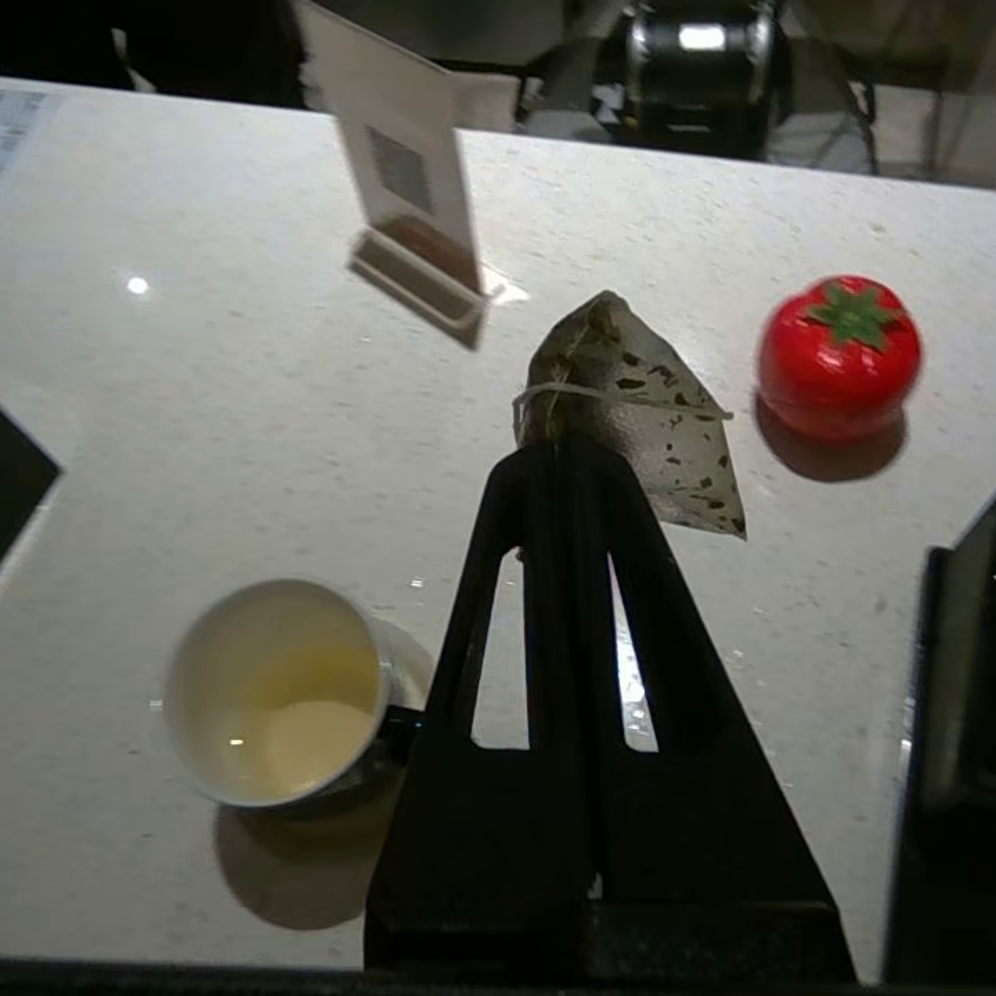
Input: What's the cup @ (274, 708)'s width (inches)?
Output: 3.3 in
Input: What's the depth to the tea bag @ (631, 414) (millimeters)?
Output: 142 mm
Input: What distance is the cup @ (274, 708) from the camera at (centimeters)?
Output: 36.8 cm
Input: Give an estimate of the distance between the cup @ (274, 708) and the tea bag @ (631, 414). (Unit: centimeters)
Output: 27.0 cm
